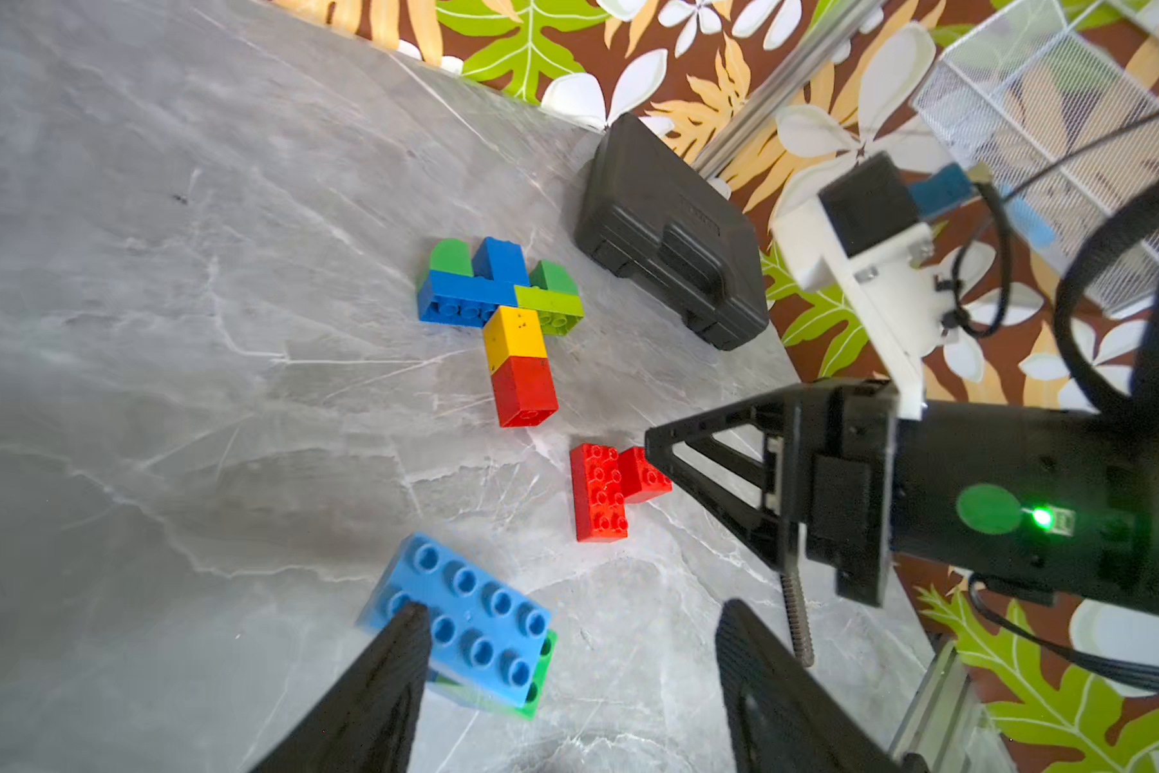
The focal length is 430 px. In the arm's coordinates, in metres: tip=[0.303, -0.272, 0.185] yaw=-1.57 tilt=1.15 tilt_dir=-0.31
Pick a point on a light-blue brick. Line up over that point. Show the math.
Light-blue brick: pixel (467, 621)
Spot straight below the gripper: (449, 650)
Error right in the image ≈ 0.006 m
Error up in the image ≈ 0.008 m
Image right, in the arm's axes = (cos(yaw), sin(yaw)) = (cos(-1.57), sin(-1.57)) = (0.001, -1.000)
Image up, in the arm's axes = (-sin(yaw), cos(yaw)) = (1.000, 0.001)
Move = error right × image right + error up × image up = 0.006 × (0.001, -1.000) + 0.008 × (1.000, 0.001) = (0.008, -0.006) m
Target = tip + move = (0.303, -0.272) + (0.008, -0.006) = (0.311, -0.278) m
Distance to move = √(0.008² + (-0.006)²) = 0.010 m
Lined up before the move (within 0.02 m)? 0.010 < 0.02, so yes
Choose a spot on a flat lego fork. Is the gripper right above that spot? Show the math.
Flat lego fork: pixel (503, 322)
Spot straight below the gripper: (449, 650)
Error right in the image ≈ 0.032 m
Error up in the image ≈ 0.194 m
Image right, in the arm's axes = (cos(yaw), sin(yaw)) = (cos(-1.57), sin(-1.57)) = (0.001, -1.000)
Image up, in the arm's axes = (-sin(yaw), cos(yaw)) = (1.000, 0.001)
Move = error right × image right + error up × image up = 0.032 × (0.001, -1.000) + 0.194 × (1.000, 0.001) = (0.194, -0.032) m
Target = tip + move = (0.303, -0.272) + (0.194, -0.032) = (0.497, -0.304) m
Distance to move = √(0.194² + (-0.032)²) = 0.197 m
Lined up (within 0.02 m)? 0.197 ≥ 0.02, so no
